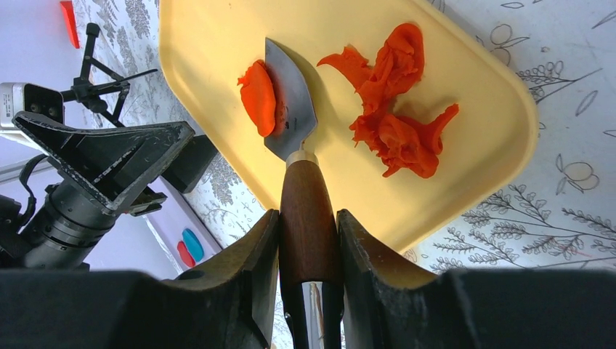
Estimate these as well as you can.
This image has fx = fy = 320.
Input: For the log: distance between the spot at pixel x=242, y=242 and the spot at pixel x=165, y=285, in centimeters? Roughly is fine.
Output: 6cm
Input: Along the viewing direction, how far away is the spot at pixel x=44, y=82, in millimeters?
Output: 628mm
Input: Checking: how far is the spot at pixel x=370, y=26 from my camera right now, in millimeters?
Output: 173mm
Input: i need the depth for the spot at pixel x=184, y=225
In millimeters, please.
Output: 553mm
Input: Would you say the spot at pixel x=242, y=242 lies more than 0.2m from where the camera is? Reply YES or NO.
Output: NO
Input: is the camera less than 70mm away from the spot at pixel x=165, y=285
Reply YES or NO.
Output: YES
